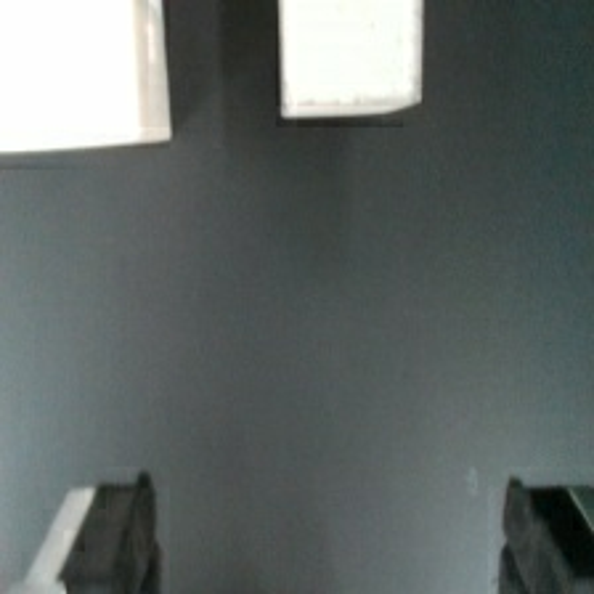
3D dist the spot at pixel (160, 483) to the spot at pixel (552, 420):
127mm
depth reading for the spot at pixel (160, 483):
130mm
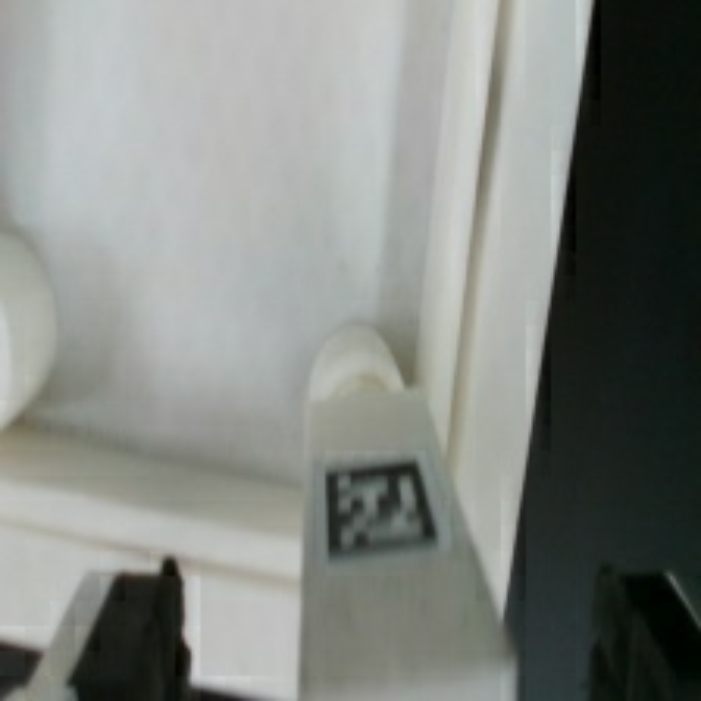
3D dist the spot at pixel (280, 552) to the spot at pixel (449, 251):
71mm
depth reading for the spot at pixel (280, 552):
147mm
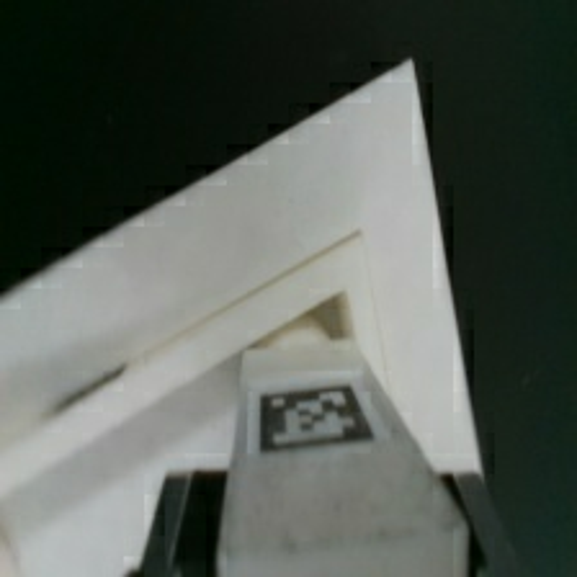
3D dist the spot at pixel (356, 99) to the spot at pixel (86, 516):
120mm
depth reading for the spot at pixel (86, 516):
142mm
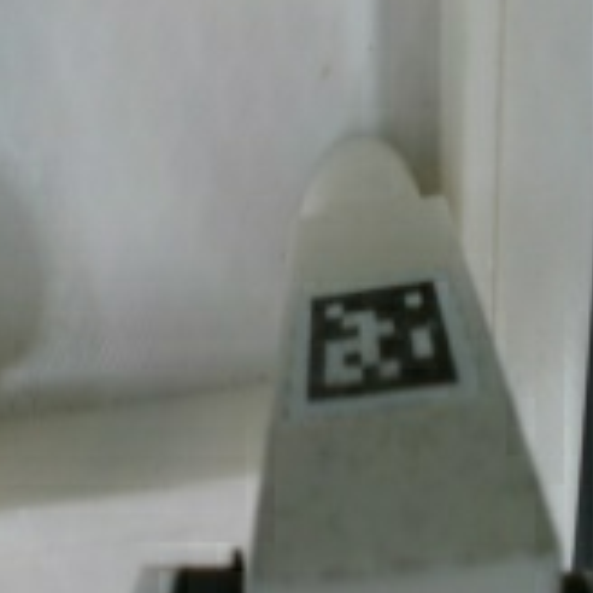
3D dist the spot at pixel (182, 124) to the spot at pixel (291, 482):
87mm
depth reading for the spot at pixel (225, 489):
134mm
